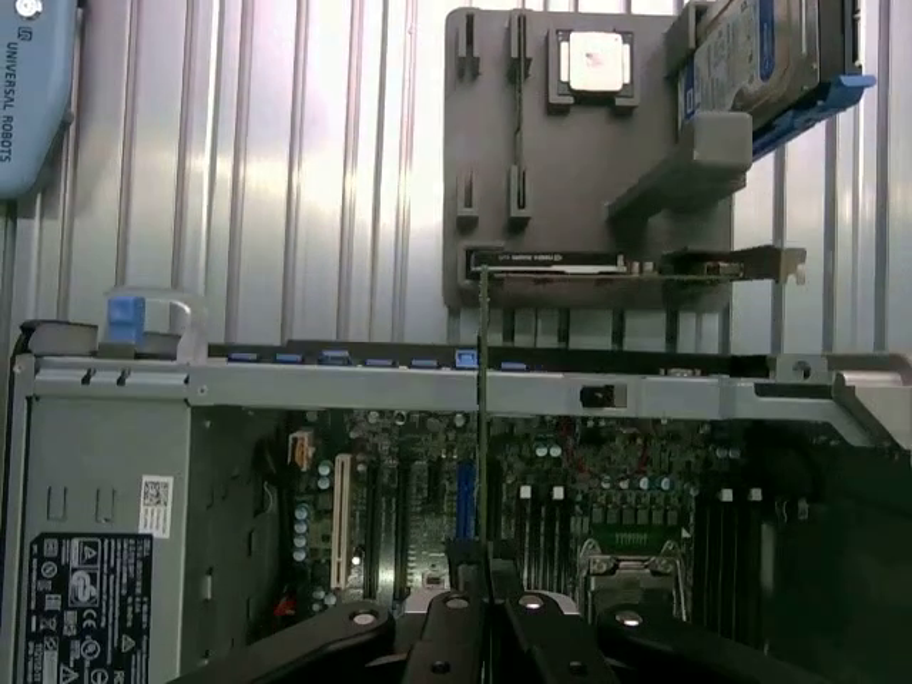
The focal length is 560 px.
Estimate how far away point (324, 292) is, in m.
0.399
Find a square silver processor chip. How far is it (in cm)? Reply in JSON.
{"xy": [596, 67], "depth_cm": 39.2}
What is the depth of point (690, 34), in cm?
37.1
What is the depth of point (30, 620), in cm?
22.9
